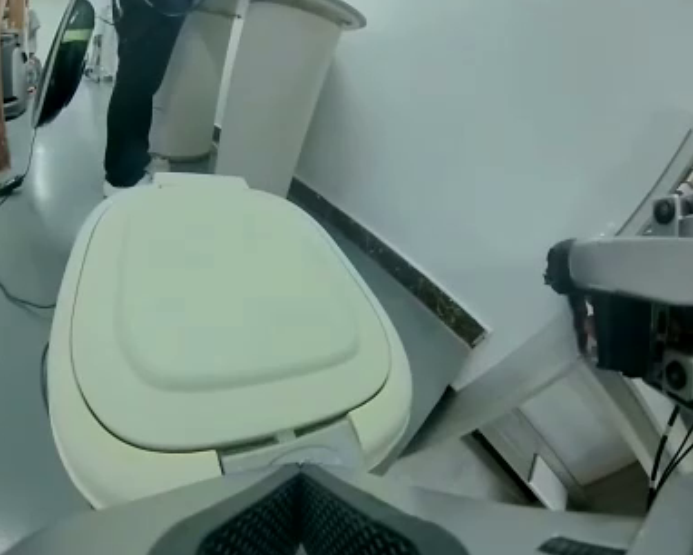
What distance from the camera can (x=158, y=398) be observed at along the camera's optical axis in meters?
0.092

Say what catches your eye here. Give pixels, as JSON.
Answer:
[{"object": "tall white stand", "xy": [263, 62]}]

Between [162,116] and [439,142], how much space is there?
3.952 feet

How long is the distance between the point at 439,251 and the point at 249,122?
2.581 feet

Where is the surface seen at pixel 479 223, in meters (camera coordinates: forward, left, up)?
(0.920, -0.453, 0.189)

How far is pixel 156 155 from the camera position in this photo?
1.155 meters

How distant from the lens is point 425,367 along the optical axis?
85.5 centimetres

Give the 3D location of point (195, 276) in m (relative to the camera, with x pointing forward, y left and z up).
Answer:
(0.156, 0.094, 0.003)

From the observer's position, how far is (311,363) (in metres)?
0.138

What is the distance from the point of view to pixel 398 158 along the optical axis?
1029 millimetres

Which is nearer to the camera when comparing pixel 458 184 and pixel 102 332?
pixel 102 332

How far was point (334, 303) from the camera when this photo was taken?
18.3cm

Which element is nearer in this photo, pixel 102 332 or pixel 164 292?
pixel 102 332

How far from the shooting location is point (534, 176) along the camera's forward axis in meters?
0.783

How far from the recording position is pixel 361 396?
0.450ft

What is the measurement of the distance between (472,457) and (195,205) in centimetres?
134.6

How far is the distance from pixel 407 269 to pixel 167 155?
49.99 inches

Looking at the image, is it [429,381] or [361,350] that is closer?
[361,350]
